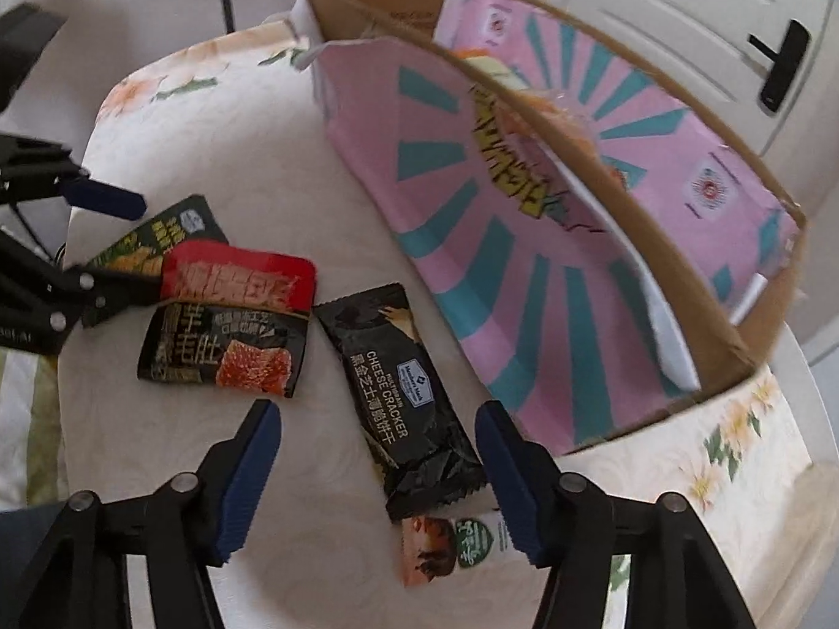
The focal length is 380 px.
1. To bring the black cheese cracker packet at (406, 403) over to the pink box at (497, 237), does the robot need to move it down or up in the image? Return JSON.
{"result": "up"}
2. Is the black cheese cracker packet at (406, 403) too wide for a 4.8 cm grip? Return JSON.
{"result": false}
